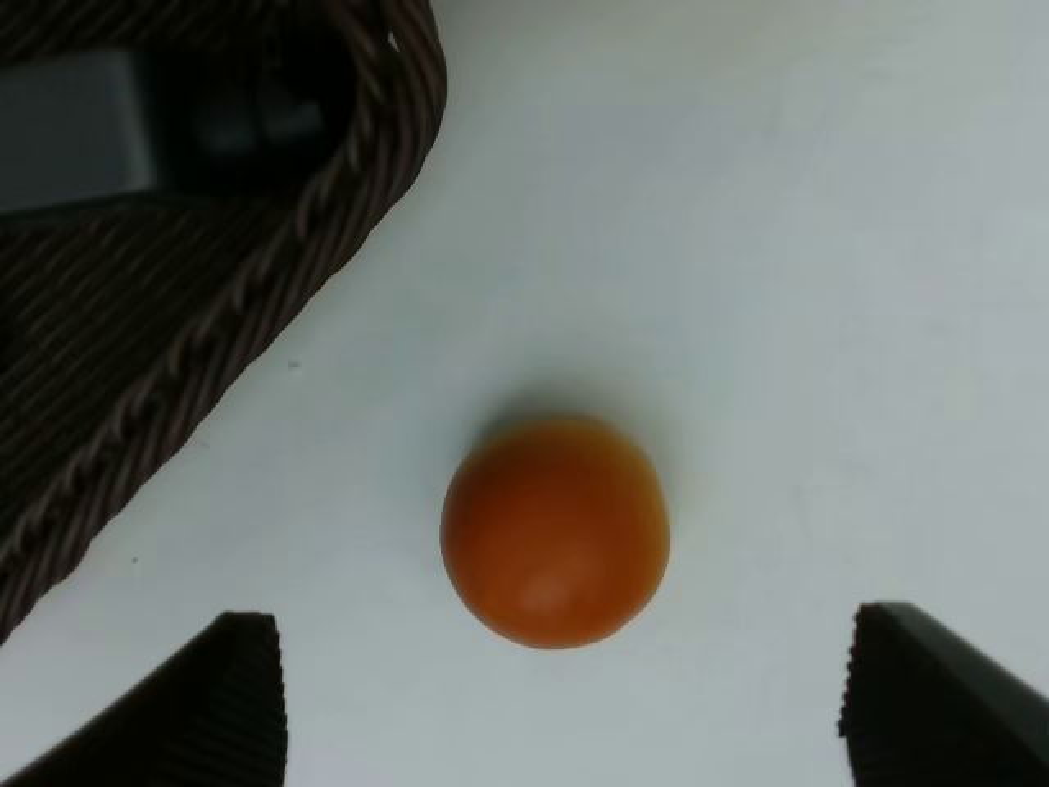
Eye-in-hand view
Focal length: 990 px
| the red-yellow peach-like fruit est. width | 6.5cm |
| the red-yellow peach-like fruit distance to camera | 26.8cm |
